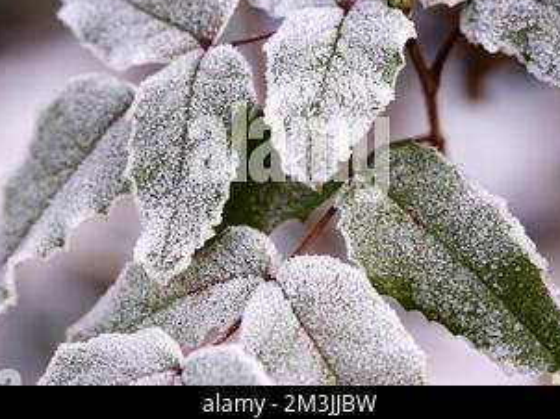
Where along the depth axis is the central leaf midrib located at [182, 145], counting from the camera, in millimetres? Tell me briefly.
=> 273 mm, roughly.
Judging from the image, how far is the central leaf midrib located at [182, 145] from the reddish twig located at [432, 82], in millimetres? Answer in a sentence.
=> The distance is about 60 mm.
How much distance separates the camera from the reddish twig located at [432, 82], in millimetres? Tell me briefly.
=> Depth: 306 mm.
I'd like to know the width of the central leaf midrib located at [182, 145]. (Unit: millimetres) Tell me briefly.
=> Around 1 mm across.
